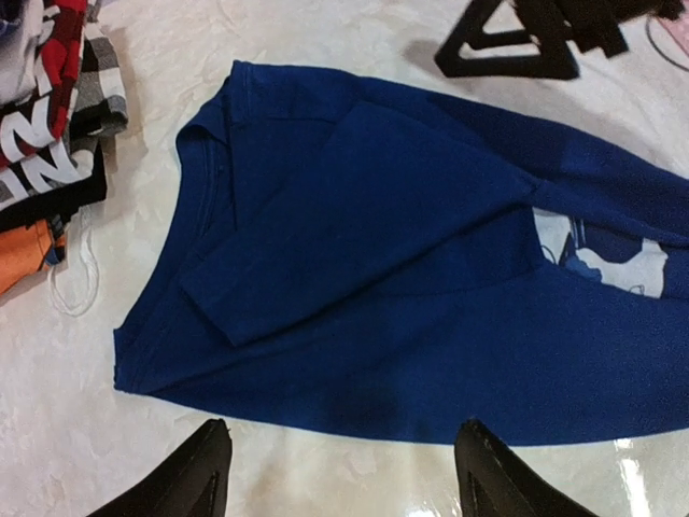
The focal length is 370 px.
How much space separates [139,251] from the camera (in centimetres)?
21.5

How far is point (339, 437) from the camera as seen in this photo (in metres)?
0.18

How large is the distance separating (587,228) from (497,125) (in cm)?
9.5

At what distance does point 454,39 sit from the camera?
167mm

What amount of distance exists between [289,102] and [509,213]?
0.16 m

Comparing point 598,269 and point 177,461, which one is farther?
point 598,269

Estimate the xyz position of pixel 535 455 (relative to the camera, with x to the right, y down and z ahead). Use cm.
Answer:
(11.8, 12.3, 17.8)

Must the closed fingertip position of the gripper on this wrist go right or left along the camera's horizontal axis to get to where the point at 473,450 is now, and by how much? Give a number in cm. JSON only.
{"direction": "right", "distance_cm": 3.3}

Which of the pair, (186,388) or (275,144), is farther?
(275,144)

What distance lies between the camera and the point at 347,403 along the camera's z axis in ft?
0.61

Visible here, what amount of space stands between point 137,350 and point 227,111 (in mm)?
163

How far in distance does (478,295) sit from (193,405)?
0.18 meters

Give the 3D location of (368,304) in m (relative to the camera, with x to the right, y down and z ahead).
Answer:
(0.015, 0.028, 0.200)

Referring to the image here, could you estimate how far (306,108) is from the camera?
225 mm

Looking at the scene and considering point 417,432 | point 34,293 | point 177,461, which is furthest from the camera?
point 34,293

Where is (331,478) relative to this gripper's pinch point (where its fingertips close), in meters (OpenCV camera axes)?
(-0.006, 0.073, 0.085)

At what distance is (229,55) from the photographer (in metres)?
0.26

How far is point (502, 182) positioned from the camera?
0.661 ft

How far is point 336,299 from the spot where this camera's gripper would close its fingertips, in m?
0.10

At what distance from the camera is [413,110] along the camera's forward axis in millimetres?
221

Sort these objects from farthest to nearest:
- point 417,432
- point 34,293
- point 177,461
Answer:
point 34,293 → point 417,432 → point 177,461

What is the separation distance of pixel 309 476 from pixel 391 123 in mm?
212

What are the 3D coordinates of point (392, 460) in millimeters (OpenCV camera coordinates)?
(28, 115, 180)

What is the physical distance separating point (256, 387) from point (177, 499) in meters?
0.13

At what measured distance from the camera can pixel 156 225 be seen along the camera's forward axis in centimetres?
22.0

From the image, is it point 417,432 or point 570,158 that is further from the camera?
point 570,158

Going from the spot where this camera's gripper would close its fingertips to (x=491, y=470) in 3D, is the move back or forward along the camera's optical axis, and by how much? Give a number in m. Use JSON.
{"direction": "back", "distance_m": 0.024}
